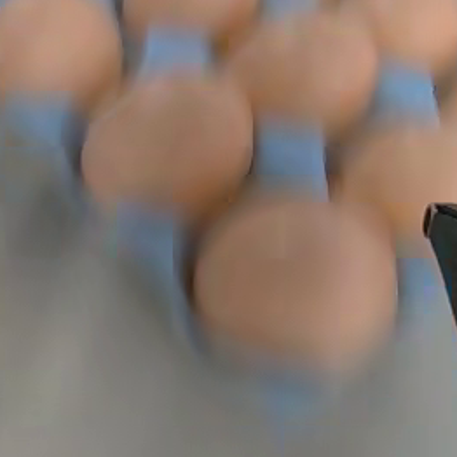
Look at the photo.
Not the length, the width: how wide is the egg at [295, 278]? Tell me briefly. It's about 1.7 in across.
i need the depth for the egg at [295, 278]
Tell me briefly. 5.6 in from the camera.
